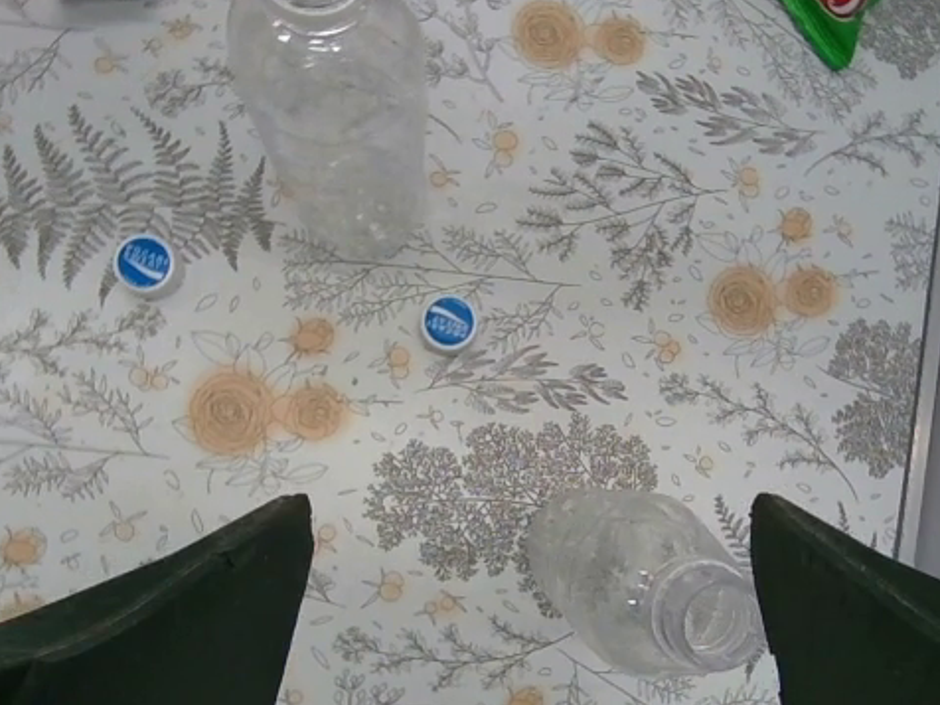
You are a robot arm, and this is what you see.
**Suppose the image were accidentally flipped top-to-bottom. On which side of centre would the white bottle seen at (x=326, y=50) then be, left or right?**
Left.

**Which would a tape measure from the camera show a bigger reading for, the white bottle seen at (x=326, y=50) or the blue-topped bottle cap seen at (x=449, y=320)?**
The blue-topped bottle cap.

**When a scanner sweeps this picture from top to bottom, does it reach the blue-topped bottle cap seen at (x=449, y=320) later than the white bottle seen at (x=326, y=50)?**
Yes.

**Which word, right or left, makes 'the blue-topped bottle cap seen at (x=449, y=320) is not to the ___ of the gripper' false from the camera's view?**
Left.

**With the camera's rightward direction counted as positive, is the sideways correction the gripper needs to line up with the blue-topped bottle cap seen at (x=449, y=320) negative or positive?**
Negative.

